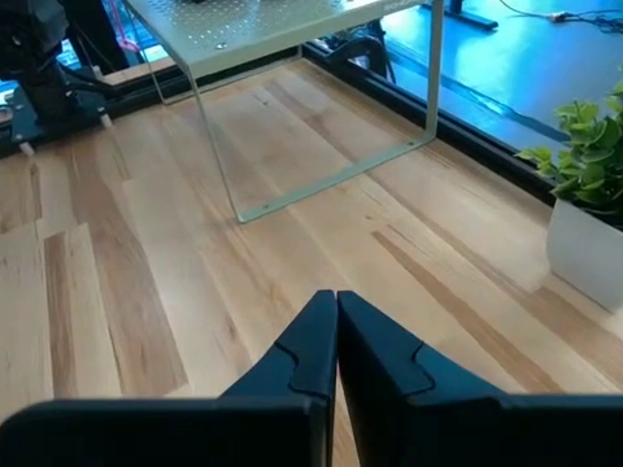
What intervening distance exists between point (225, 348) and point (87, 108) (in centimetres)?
44.2

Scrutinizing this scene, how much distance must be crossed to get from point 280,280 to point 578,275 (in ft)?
0.689

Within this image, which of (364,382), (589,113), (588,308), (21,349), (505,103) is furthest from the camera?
(505,103)

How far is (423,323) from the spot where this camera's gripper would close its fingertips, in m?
0.201

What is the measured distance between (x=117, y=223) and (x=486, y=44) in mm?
2832

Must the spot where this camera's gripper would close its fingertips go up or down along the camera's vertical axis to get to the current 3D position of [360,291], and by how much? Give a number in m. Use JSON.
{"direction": "down", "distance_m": 0.025}

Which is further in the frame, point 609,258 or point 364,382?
point 609,258

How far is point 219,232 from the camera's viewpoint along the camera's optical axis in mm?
386

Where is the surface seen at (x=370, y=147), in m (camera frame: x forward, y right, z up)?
(0.457, 0.063, 0.093)

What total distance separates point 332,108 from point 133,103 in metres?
0.290

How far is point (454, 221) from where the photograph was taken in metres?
0.360

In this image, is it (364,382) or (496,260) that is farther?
(496,260)

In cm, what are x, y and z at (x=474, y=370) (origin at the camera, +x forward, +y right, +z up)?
(26.4, 10.1, -8.5)

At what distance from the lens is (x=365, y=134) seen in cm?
47.6

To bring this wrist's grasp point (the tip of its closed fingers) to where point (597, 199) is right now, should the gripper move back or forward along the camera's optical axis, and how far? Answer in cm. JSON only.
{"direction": "forward", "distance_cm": 13.2}

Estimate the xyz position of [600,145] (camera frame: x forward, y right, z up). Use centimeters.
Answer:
(22.6, 15.3, 4.7)

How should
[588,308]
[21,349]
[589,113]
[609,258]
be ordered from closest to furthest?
[589,113], [609,258], [588,308], [21,349]

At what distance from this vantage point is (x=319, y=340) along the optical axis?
0.248ft

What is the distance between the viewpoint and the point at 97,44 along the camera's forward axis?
89.6 centimetres

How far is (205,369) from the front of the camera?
28.5cm

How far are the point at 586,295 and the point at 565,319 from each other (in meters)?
0.028

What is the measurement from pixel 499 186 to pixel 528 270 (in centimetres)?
10.1

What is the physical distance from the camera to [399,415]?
0.193 ft

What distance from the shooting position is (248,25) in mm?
328

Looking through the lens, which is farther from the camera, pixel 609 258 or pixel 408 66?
pixel 408 66

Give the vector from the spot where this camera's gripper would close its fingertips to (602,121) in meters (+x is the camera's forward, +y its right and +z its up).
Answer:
(0.110, 0.142, 0.076)

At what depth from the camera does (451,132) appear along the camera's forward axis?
435 millimetres
